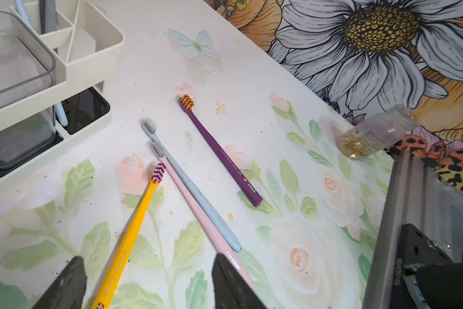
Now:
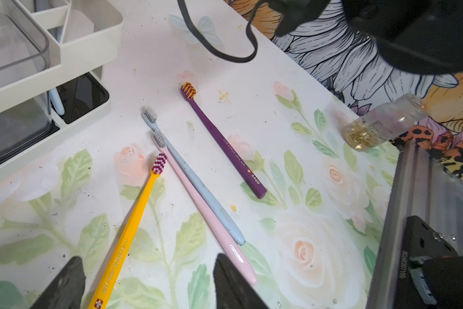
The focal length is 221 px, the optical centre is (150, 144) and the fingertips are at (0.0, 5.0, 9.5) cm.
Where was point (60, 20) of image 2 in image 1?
[65, 40]
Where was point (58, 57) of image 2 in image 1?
[63, 74]
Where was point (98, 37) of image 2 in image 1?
[101, 56]
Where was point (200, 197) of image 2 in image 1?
[198, 205]
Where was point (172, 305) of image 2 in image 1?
out of view
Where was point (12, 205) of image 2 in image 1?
[19, 213]
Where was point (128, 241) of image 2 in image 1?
[128, 247]
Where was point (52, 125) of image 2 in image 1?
[56, 136]
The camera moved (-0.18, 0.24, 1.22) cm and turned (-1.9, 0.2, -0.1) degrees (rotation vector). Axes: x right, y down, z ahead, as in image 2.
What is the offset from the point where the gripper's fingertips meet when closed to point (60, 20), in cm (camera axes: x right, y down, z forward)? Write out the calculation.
Match in image 1: (65, 40)
Lens distortion: small
With the camera's turn undone = (65, 40) rotated by (1.9, -0.2, 0.1) degrees = (63, 31)
Parallax in y = 31 − 20 = 11 px
Pixels from centre = 31 − 144 = -113 px
Depth = (focal length × move down − pixels from centre × move ahead) / parallax = (221 × 0.24 − (-113) × 1.22) / 11 = (53.04 − (-137.86)) / 11 = 190.9 / 11 = 17.4 cm
Right of the camera ≈ -7.1 cm
Down from the camera ≈ -9.1 cm
From the fingertips = (right, down, depth) − fingertips = (-7.1, -9.1, 17.4) − (0.0, 5.0, 9.5) = (-7.1, -14.1, 7.9) cm
Would closing now pinch that exact spot? no
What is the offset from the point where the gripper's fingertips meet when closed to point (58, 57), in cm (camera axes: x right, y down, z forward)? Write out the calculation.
Match in image 1: (63, 74)
Lens distortion: small, but non-square pixels can throw off triangulation
Estimated depth ≈ 16.2 cm
Right of the camera ≈ -6.8 cm
Down from the camera ≈ -6.0 cm
From the fingertips = (right, down, depth) − fingertips = (-6.8, -6.0, 16.2) − (0.0, 5.0, 9.5) = (-6.8, -11.0, 6.7) cm
Would closing now pinch that exact spot? no
